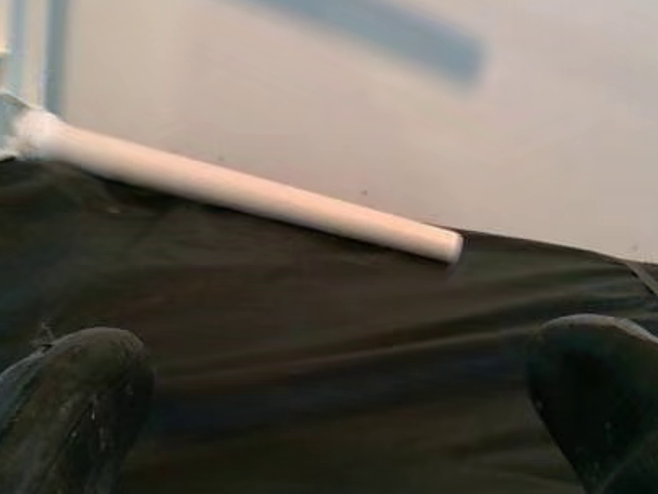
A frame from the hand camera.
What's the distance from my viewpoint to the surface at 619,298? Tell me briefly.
0.595 metres from the camera.
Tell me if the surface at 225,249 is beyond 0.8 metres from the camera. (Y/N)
N
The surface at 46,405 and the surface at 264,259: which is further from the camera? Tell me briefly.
The more distant is the surface at 264,259.
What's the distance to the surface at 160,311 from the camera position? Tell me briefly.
Its depth is about 0.363 metres.
